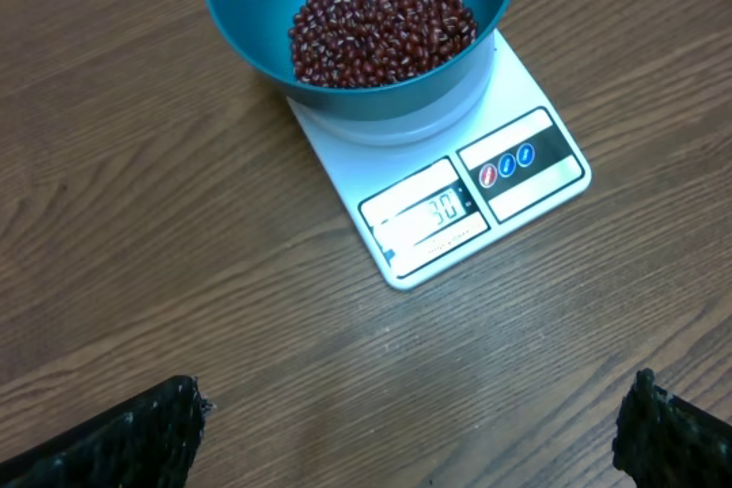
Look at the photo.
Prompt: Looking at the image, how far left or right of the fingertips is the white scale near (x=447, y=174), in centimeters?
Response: 2.0 cm right, roughly.

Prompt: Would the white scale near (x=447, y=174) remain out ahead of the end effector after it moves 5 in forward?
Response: yep

